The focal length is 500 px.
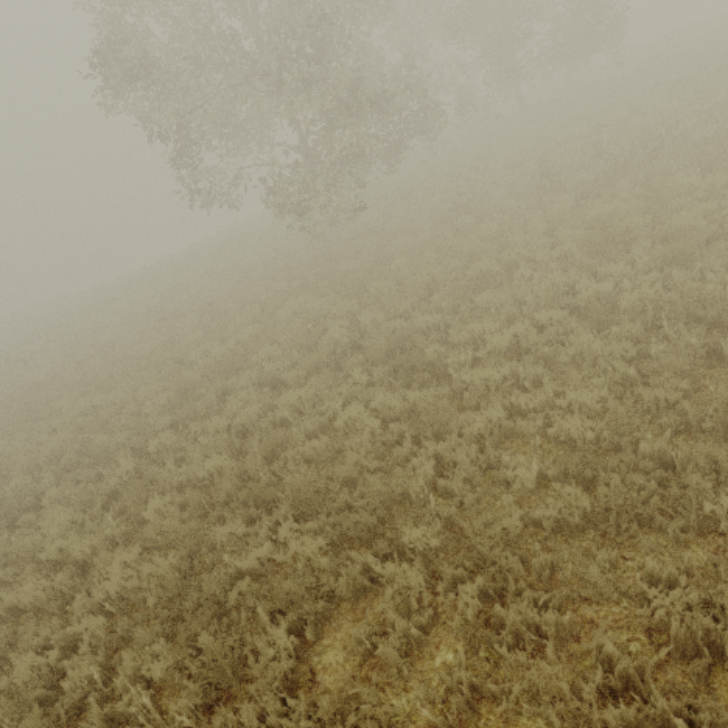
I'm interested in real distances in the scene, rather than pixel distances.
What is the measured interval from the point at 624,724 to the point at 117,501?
837cm

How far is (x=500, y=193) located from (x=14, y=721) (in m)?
15.7

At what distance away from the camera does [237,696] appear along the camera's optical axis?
4.60m

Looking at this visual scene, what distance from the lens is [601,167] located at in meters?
13.7

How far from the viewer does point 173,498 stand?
774cm

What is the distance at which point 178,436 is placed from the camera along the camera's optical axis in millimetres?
10200

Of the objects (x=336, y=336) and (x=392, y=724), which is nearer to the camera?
(x=392, y=724)

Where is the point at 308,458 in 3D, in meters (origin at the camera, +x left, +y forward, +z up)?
(0.85, 7.44, -1.44)

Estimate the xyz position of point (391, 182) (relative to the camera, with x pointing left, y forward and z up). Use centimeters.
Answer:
(-130, 2627, 918)

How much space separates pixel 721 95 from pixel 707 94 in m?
1.01

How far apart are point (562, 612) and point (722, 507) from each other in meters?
1.59

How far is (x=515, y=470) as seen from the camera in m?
5.52

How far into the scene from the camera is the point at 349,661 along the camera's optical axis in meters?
4.55

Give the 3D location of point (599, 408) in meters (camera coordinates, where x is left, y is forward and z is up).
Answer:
(-2.71, 5.93, -0.53)

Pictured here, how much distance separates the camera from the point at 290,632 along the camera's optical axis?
4765 millimetres

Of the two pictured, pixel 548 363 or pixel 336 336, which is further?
pixel 336 336

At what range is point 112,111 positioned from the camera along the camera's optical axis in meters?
15.8

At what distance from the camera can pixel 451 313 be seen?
961 cm

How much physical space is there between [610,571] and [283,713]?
309 cm

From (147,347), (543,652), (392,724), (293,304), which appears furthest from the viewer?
(147,347)

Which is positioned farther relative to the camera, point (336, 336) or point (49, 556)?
point (336, 336)

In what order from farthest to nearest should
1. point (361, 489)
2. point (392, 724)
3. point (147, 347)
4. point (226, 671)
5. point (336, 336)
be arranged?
point (147, 347) > point (336, 336) > point (361, 489) > point (226, 671) > point (392, 724)

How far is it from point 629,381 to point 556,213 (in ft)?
22.4
